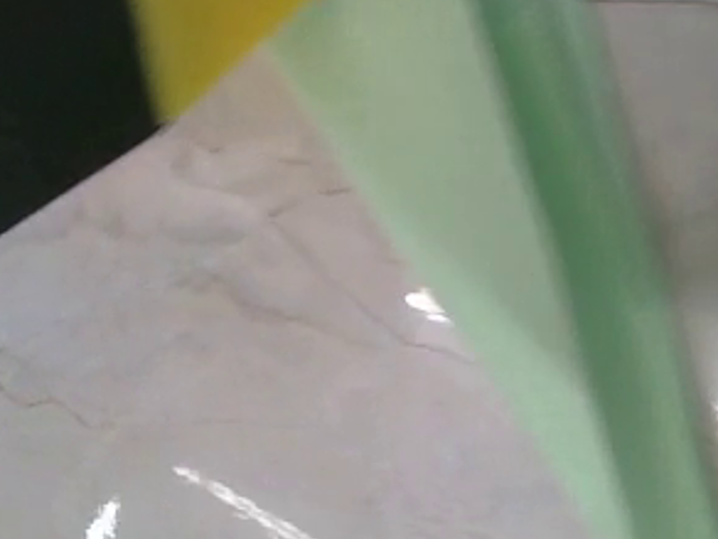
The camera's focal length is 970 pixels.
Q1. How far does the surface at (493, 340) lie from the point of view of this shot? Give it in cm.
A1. Roughly 13.8 cm

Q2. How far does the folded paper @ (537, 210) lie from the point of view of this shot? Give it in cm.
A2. Roughly 12.8 cm

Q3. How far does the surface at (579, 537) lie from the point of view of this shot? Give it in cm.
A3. Roughly 13.8 cm

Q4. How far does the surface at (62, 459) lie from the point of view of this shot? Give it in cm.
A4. Roughly 21.3 cm

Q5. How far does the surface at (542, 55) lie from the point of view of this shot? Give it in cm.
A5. Roughly 12.1 cm

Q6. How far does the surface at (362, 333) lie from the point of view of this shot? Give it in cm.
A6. Roughly 15.2 cm

